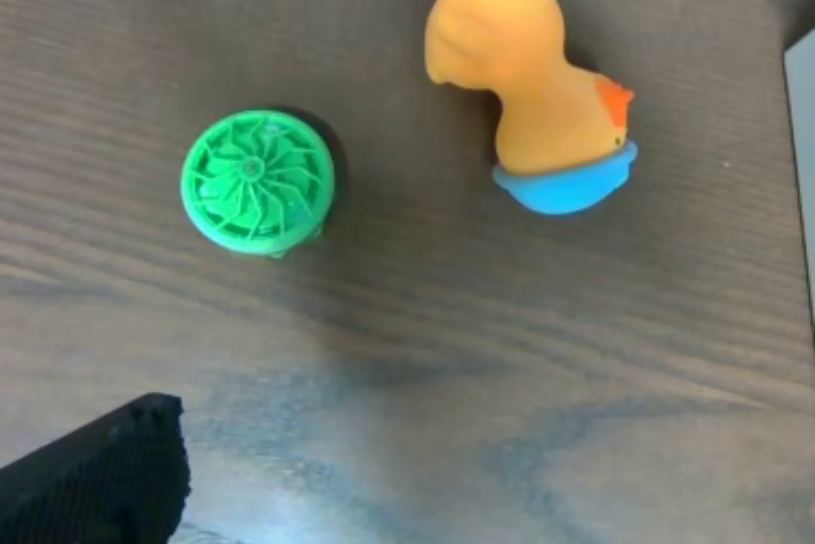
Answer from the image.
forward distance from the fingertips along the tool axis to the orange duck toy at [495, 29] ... 179 mm
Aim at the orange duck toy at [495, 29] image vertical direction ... up
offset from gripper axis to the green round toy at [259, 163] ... left by 87 mm and down by 29 mm
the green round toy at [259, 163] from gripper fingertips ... 177 mm
